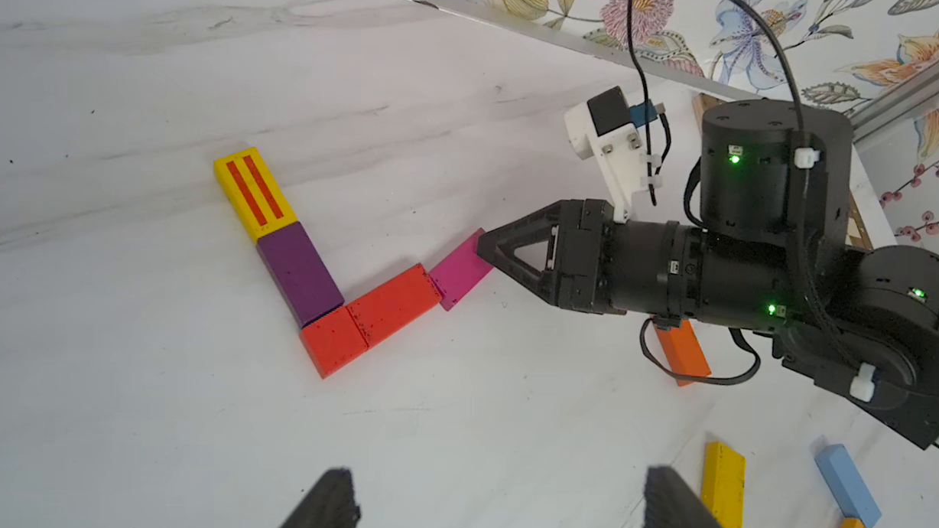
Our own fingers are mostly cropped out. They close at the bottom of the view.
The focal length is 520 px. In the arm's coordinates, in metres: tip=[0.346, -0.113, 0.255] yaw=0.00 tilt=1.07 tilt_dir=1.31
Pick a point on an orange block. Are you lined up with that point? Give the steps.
Orange block: pixel (678, 342)
Spot straight below the gripper: (313, 525)
Error right in the image ≈ 0.273 m
Error up in the image ≈ 0.128 m
Image right, in the arm's axes = (cos(yaw), sin(yaw)) = (cos(0.00), sin(0.00)) = (1.000, 0.000)
Image up, in the arm's axes = (-sin(yaw), cos(yaw)) = (0.000, 1.000)
Move = error right · image right + error up · image up = 0.273 · (1.000, 0.000) + 0.128 · (0.000, 1.000) = (0.273, 0.128) m
New position = tip + move = (0.346, -0.113) + (0.273, 0.128) = (0.619, 0.015) m
Length of the move = √(0.273² + 0.128²) = 0.302 m
Lined up (within 0.02 m)? 0.302 ≥ 0.02, so no
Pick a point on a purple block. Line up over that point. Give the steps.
Purple block: pixel (286, 249)
Spot straight below the gripper: (313, 525)
Error right in the image ≈ -0.045 m
Error up in the image ≈ 0.142 m
Image right, in the arm's axes = (cos(yaw), sin(yaw)) = (cos(0.00), sin(0.00)) = (1.000, 0.000)
Image up, in the arm's axes = (-sin(yaw), cos(yaw)) = (0.000, 1.000)
Move = error right · image right + error up · image up = -0.045 · (1.000, 0.000) + 0.142 · (0.000, 1.000) = (-0.045, 0.142) m
New position = tip + move = (0.346, -0.113) + (-0.045, 0.142) = (0.301, 0.029) m
Length of the move = √((-0.045)² + 0.142²) = 0.149 m
Lined up to begin with (within 0.02 m)? 0.149 ≥ 0.02, so no
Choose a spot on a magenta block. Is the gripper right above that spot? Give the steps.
Magenta block: pixel (464, 268)
Spot straight below the gripper: (313, 525)
Error right in the image ≈ 0.077 m
Error up in the image ≈ 0.154 m
Image right, in the arm's axes = (cos(yaw), sin(yaw)) = (cos(0.00), sin(0.00)) = (1.000, 0.000)
Image up, in the arm's axes = (-sin(yaw), cos(yaw)) = (0.000, 1.000)
Move = error right · image right + error up · image up = 0.077 · (1.000, 0.000) + 0.154 · (0.000, 1.000) = (0.077, 0.154) m
New position = tip + move = (0.346, -0.113) + (0.077, 0.154) = (0.423, 0.041) m
Length of the move = √(0.077² + 0.154²) = 0.172 m
Lined up (within 0.02 m)? 0.172 ≥ 0.02, so no
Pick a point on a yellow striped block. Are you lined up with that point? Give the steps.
Yellow striped block: pixel (245, 176)
Spot straight below the gripper: (313, 525)
Error right in the image ≈ -0.079 m
Error up in the image ≈ 0.185 m
Image right, in the arm's axes = (cos(yaw), sin(yaw)) = (cos(0.00), sin(0.00)) = (1.000, 0.000)
Image up, in the arm's axes = (-sin(yaw), cos(yaw)) = (0.000, 1.000)
Move = error right · image right + error up · image up = -0.079 · (1.000, 0.000) + 0.185 · (0.000, 1.000) = (-0.079, 0.185) m
New position = tip + move = (0.346, -0.113) + (-0.079, 0.185) = (0.267, 0.072) m
Length of the move = √((-0.079)² + 0.185²) = 0.201 m
Lined up (within 0.02 m)? 0.201 ≥ 0.02, so no
